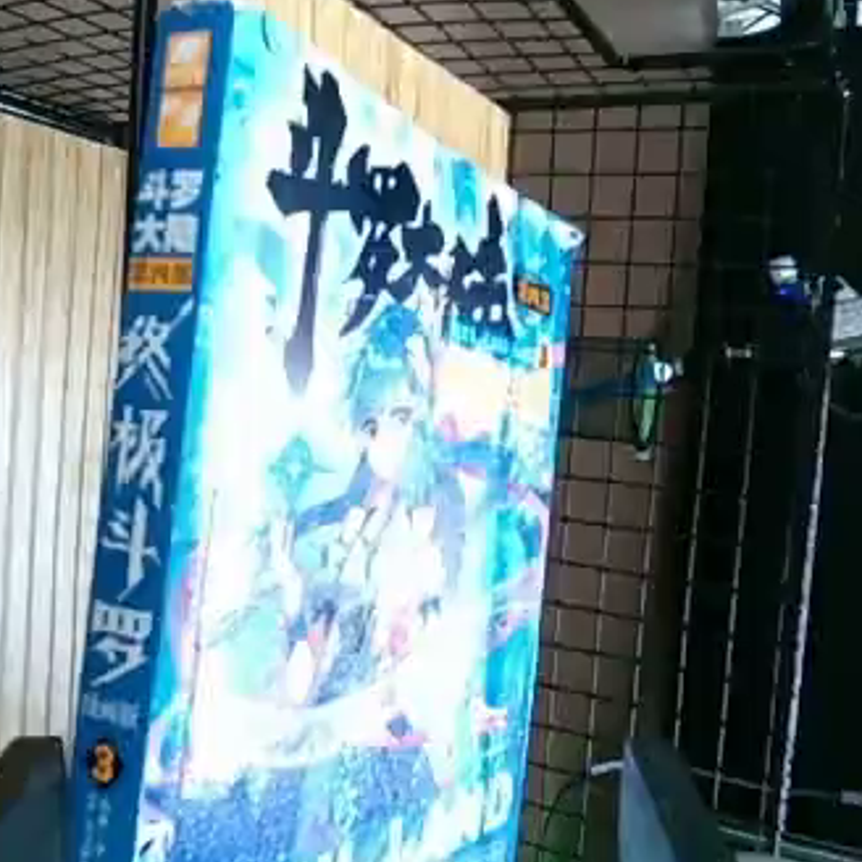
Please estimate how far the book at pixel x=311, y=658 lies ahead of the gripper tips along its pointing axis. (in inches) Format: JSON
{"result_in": 1.1}
